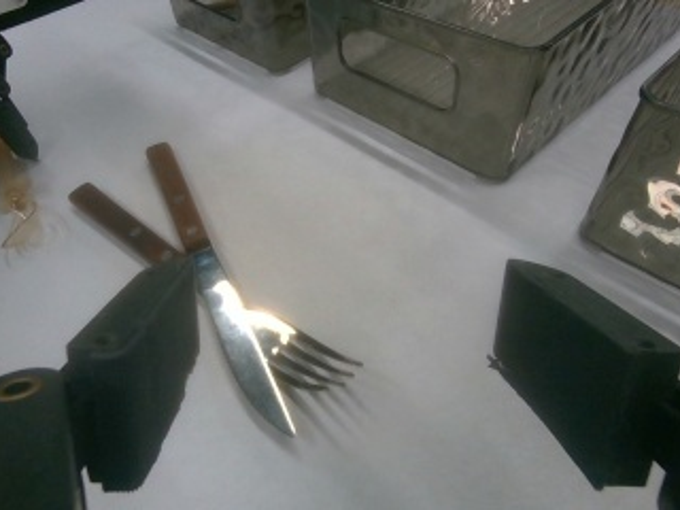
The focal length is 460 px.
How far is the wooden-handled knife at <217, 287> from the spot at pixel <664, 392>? 181 mm
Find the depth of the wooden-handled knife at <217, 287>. 217 mm
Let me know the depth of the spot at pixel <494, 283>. 217 mm
